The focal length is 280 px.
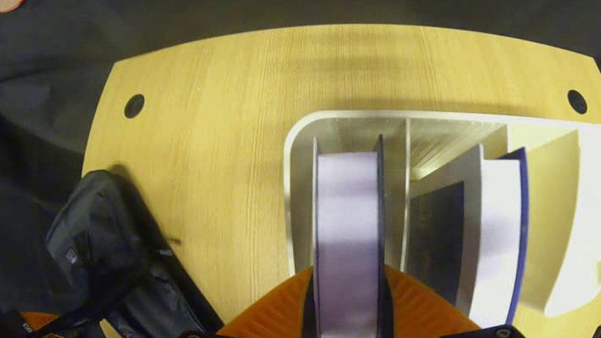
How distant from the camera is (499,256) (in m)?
0.107

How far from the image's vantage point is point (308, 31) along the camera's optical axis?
40.7cm

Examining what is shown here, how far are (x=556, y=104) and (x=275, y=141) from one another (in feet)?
1.572

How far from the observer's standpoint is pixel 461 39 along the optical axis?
1.146ft

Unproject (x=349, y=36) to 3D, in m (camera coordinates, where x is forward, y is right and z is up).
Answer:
(0.390, 0.073, 0.244)

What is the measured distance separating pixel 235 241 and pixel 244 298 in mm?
98

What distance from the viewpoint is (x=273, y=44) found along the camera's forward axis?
1.366 ft

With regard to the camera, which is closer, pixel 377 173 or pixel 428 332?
pixel 428 332

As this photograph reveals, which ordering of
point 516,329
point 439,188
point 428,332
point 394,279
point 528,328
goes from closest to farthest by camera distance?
point 516,329 → point 428,332 → point 394,279 → point 439,188 → point 528,328

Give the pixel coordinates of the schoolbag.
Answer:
(117,266)

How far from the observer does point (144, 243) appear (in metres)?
0.343

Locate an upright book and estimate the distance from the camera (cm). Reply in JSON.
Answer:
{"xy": [347, 206], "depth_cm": 13.1}

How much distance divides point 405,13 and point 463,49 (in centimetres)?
12.5

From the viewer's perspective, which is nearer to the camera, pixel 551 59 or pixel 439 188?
pixel 439 188

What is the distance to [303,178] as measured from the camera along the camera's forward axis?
20.6 cm

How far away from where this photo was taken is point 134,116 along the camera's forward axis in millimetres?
453

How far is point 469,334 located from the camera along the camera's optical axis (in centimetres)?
6.2

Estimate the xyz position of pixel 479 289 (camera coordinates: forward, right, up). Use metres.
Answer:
(0.106, 0.090, -0.073)

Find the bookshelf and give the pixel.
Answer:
(585, 206)

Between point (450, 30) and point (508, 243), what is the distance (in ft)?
1.395
